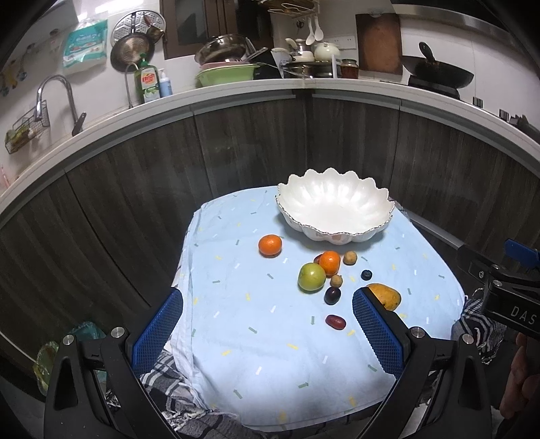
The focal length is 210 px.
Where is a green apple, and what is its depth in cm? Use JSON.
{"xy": [312, 276], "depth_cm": 32.5}
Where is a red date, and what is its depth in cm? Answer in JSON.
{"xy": [332, 320], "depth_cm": 28.3}
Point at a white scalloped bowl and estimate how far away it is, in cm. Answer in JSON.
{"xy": [336, 208], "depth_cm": 52.3}
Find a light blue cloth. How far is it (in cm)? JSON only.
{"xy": [257, 351], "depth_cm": 26.7}
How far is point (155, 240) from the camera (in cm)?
60.0
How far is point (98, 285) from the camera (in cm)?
50.8
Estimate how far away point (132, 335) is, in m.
0.06
